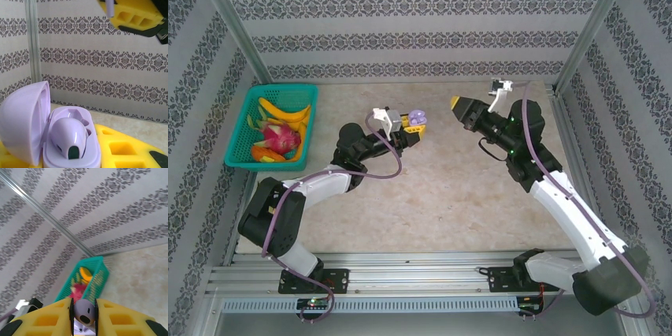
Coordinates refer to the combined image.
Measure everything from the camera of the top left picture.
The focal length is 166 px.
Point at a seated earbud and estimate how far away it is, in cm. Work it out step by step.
Location: (66, 136)
Edges: (64, 157), (72, 118)
Size in the image = √((72 − 64)² + (157 − 118)²) = 40 px
True size ≈ 1.4 cm
Depth = focal length × true size ÷ size in the image = 166 × 1.4 ÷ 40 = 5.8 cm
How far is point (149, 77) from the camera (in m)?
0.63
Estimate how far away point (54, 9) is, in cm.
70.2
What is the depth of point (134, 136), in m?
0.52
